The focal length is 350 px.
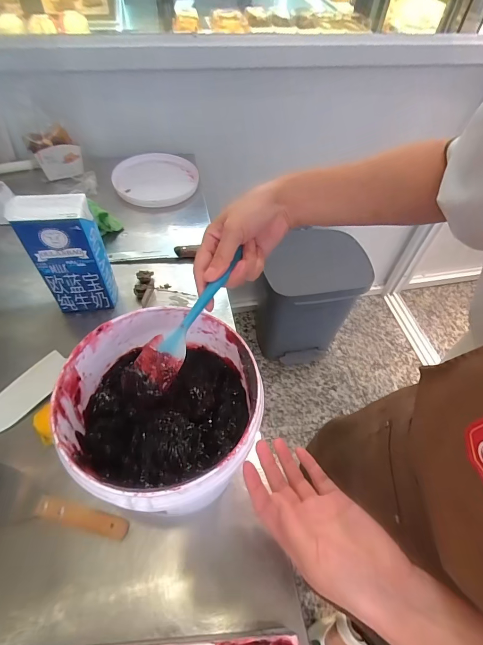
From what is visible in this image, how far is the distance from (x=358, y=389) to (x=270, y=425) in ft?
1.321

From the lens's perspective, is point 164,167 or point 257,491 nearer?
point 257,491

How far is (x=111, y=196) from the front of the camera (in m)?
0.841

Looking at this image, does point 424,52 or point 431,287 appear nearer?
point 424,52

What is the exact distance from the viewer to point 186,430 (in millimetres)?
391

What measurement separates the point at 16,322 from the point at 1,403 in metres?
0.177

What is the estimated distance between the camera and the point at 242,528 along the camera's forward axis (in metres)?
0.443

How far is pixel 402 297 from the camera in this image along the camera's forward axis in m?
1.733

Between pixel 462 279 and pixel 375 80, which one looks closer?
pixel 375 80

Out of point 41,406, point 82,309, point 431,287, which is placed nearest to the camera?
point 41,406

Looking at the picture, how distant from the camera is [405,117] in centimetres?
112.7

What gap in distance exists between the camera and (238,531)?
1.452 feet

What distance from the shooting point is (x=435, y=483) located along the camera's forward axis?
27.4 cm

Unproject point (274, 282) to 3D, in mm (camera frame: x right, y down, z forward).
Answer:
(100, -122, 1068)

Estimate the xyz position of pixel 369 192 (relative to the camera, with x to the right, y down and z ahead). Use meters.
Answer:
(0.135, -0.137, 0.369)

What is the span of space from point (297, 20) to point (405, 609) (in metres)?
1.316

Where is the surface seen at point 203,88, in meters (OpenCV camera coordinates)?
(-0.096, -0.584, 0.873)

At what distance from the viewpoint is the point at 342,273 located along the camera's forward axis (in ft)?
3.617

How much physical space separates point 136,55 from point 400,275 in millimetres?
1384

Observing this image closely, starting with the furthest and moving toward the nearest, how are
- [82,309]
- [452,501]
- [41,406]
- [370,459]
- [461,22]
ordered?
[461,22] > [82,309] > [41,406] > [370,459] > [452,501]

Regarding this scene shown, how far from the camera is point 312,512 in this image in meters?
0.320

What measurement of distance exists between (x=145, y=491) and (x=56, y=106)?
3.105 ft

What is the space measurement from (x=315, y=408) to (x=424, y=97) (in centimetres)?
109.6
